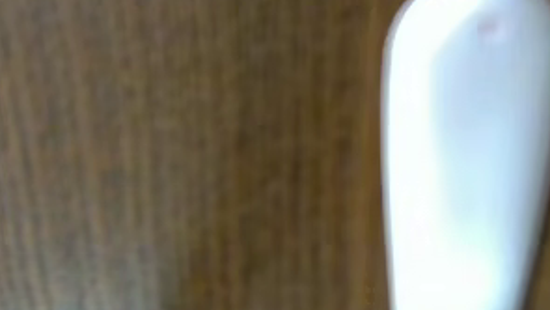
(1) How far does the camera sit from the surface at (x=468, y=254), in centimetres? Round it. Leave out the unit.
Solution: 8
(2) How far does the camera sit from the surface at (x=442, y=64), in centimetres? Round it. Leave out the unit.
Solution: 8
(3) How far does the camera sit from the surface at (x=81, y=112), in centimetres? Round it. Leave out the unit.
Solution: 9
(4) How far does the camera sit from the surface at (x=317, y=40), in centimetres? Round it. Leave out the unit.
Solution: 8
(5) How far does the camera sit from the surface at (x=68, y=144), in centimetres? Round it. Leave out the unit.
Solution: 9
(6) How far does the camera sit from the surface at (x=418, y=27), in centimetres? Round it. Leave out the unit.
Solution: 8
